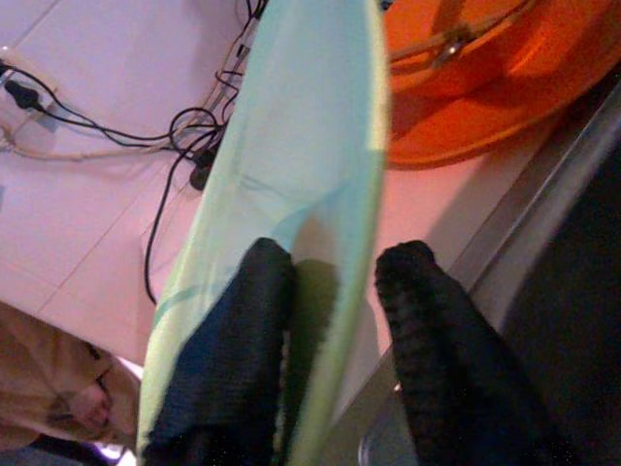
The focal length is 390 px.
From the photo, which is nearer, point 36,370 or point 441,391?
point 441,391

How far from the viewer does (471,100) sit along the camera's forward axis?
29.4 cm

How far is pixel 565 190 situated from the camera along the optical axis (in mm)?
206

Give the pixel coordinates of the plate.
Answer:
[301,174]

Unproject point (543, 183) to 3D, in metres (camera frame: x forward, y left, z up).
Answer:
(0.215, -0.132, 0.025)

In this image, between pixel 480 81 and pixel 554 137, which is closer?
pixel 554 137

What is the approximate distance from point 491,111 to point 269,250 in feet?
0.81

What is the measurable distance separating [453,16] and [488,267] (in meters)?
0.26

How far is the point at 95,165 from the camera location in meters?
0.67

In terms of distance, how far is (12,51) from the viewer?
1.934ft

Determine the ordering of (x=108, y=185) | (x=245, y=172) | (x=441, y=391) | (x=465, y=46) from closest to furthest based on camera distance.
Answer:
(x=441, y=391)
(x=245, y=172)
(x=465, y=46)
(x=108, y=185)

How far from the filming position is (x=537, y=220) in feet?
0.67

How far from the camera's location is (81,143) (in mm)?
650

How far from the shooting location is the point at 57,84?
0.62 meters

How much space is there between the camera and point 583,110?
0.23m

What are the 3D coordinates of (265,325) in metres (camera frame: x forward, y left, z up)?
(0.066, 0.008, -0.017)

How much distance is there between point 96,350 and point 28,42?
62.1 cm

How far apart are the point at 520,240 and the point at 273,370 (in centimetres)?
18.6
